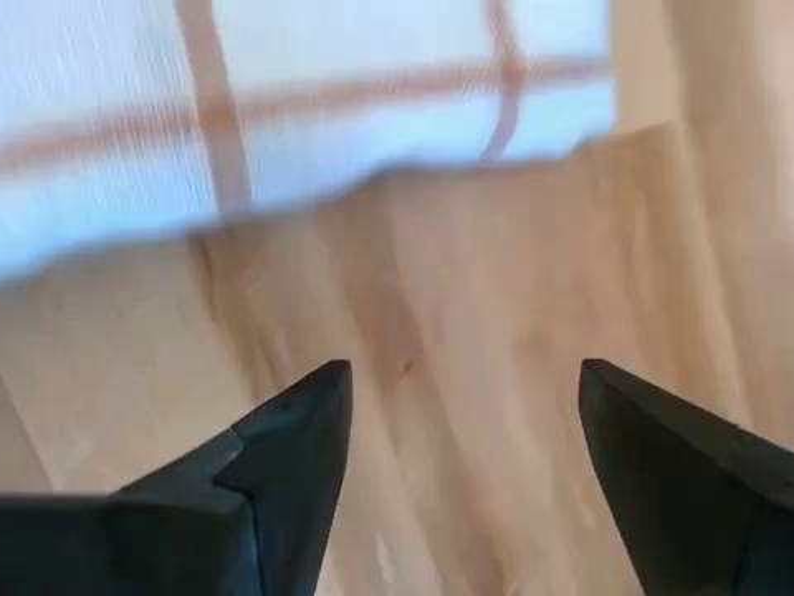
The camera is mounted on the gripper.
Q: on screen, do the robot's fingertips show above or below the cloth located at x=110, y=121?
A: In the image, the robot's fingertips are below the cloth located at x=110, y=121.
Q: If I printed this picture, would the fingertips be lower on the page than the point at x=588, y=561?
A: No.
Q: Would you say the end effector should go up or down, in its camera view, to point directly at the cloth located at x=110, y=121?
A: Direction: up.
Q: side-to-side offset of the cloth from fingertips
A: My estimate is 8.5 cm to the left.
